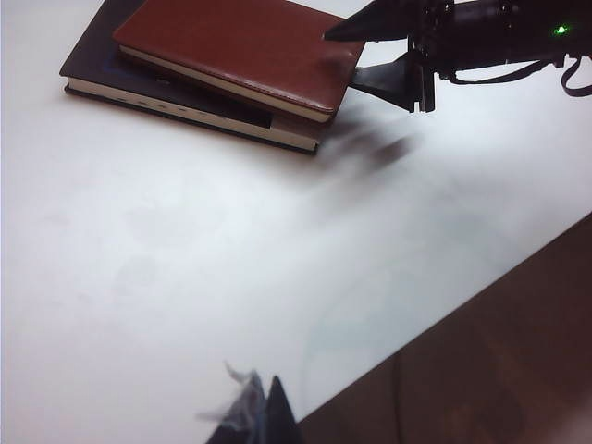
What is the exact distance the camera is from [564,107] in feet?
1.905

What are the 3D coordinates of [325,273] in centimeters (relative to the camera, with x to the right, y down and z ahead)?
(1.9, 4.4, 36.9)

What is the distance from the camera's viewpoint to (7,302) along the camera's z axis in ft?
0.983

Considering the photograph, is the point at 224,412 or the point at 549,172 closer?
the point at 224,412

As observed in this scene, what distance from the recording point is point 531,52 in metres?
0.354

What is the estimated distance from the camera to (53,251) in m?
0.324

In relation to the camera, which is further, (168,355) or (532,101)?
(532,101)

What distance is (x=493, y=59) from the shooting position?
1.200ft

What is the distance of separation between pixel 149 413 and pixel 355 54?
366 mm

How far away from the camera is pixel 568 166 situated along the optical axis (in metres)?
0.520

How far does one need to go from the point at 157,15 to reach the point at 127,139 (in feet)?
0.424

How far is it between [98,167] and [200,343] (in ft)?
0.588

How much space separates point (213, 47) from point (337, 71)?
0.399 ft

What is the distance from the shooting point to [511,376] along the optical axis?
120.6 cm

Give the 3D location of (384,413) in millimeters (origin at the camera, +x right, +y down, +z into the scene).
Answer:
(204, 485, 1072)

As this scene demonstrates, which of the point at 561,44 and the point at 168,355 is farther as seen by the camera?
the point at 561,44

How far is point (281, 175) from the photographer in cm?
41.1
